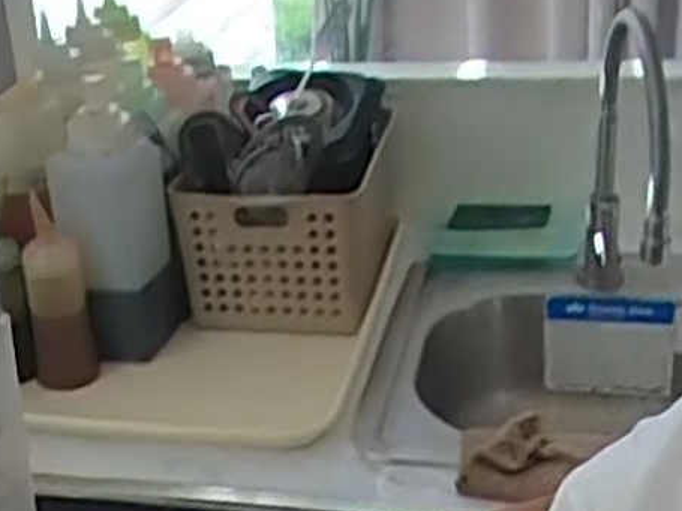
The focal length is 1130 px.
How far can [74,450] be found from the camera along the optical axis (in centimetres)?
84.6

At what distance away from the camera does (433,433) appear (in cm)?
84.8

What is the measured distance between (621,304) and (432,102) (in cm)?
26.5

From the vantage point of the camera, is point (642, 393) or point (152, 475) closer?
point (152, 475)

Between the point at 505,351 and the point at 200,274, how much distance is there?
0.293 metres

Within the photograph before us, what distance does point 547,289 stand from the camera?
3.441ft

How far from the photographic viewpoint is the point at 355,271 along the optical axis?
969mm

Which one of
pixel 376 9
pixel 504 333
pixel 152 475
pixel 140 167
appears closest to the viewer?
pixel 152 475

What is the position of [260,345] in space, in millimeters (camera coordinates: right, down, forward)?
(-72, 80, 997)

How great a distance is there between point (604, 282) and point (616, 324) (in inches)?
1.59

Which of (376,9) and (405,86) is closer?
(405,86)

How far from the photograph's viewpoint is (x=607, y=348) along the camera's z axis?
1030 mm

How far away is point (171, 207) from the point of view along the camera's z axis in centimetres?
96.9

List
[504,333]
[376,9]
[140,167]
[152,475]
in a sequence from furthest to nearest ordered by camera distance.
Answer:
[376,9]
[504,333]
[140,167]
[152,475]

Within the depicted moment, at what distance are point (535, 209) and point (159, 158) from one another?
0.389 m

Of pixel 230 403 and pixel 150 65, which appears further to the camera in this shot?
pixel 150 65

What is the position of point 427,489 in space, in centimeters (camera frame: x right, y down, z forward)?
(6.0, 16.2, 78.8)

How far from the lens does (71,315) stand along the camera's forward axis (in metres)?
0.934

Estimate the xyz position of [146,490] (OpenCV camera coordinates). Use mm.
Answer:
(-142, 172, 818)

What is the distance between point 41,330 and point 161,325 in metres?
0.121

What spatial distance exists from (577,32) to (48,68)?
158.2 cm

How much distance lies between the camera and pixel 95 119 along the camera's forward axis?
89.8 cm

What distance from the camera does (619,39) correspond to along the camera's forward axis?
93.4 centimetres
